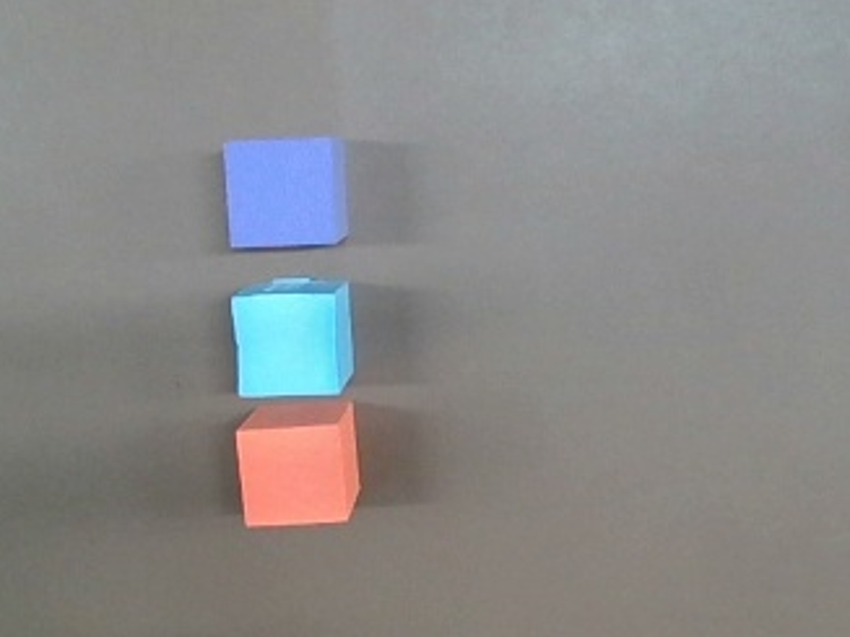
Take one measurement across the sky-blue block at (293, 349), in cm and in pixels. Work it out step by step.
Actual size ≈ 6.7 cm
Opposite edges: (290, 279), (295, 393)
Apparent size = √((295 - 290)² + (393 - 279)²) = 114 px
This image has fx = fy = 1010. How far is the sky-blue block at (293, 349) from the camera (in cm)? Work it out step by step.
Distance from the camera = focal length · actual size / apparent size = 1010 · 6.7 / 114 = 59.4 cm
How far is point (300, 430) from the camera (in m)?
0.596
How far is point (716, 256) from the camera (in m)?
0.631
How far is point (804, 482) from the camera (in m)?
0.657
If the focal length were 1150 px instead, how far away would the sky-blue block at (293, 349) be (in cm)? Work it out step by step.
Distance from the camera = focal length · actual size / apparent size = 1150 · 6.7 / 114 = 67.6 cm
